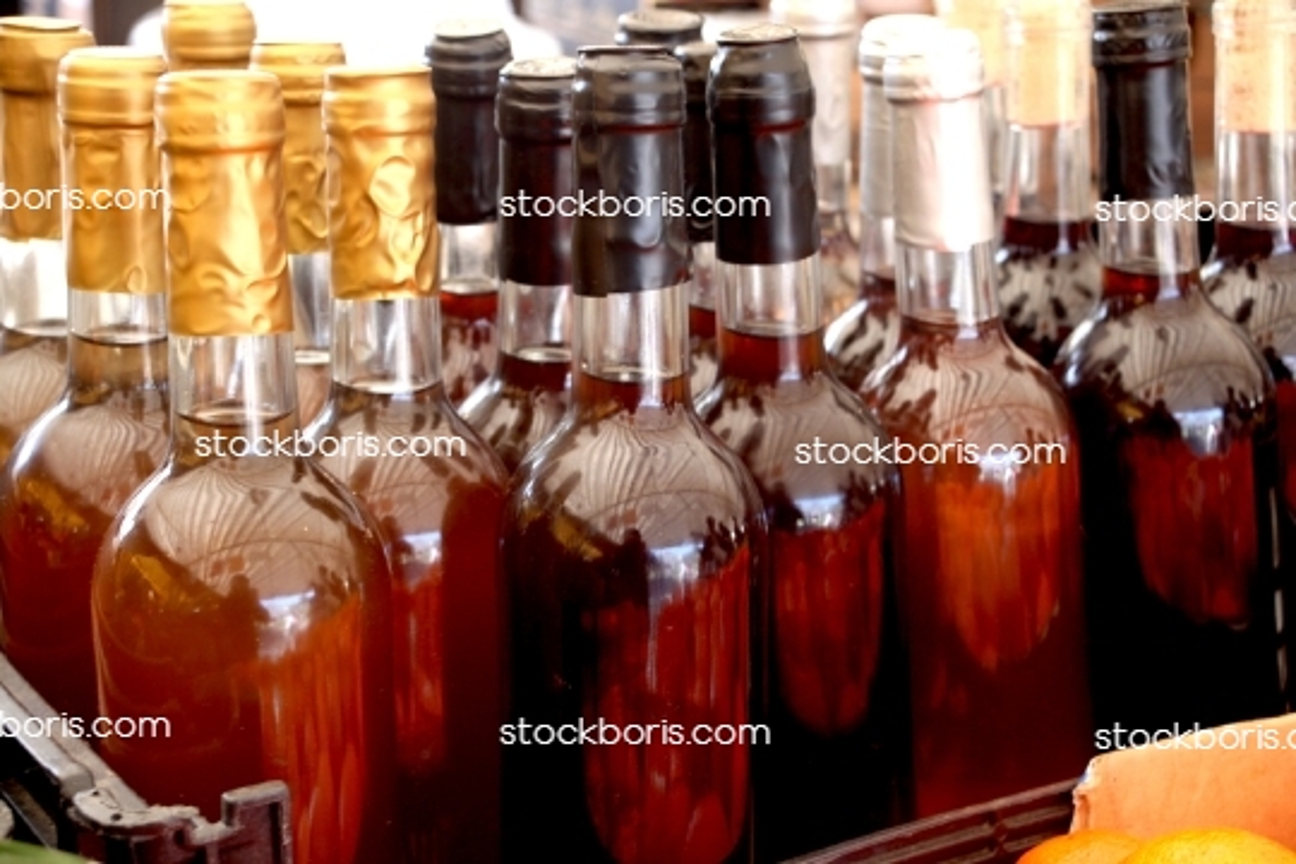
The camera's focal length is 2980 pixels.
Straight-line distance, the glass bottle at column 973, row 469 to the gold foil capsule at column 224, row 202: 10.7 in.
The camera is separated from the black bottle cap at column 630, row 171 by 32.4 in.
The distance from the camera to the gold foil capsule at column 224, row 202 is 32.0 in.
Point column 1189, row 572 appears at a camera distance of 38.8 in.
Relative to the camera, the glass bottle at column 973, row 469 sits at a depth of 37.5 in.
Seen from the camera, the tall narrow bottle at column 800, row 493 lies at a depth of 35.8 in.
Seen from the camera, point column 1088, row 459 lies at a depth of 39.1 in.
